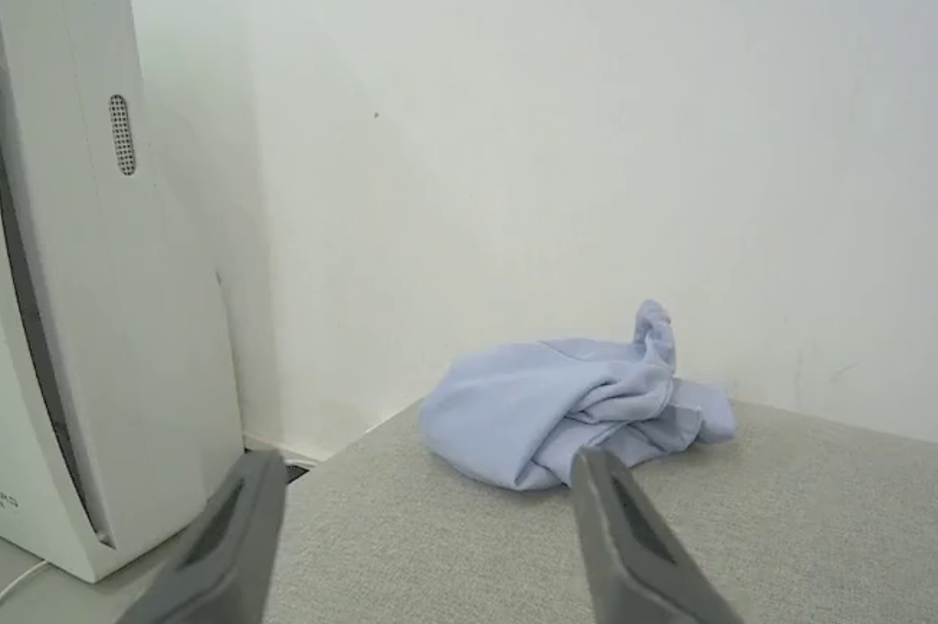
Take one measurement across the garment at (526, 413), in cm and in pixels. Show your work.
True span ≈ 16.1 cm
Edge pixels: (426, 441), (673, 374)
Span in the image = √((673 − 426)² + (441 − 374)²) = 256 px
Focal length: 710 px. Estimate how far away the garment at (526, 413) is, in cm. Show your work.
Depth = focal length × true span / span in the image = 710 × 16.1 / 256 = 44.7 cm
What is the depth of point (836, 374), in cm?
70.3
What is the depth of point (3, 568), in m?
0.99
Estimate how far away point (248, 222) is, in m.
1.04
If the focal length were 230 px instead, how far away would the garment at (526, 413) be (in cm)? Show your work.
Depth = focal length × true span / span in the image = 230 × 16.1 / 256 = 14.5 cm
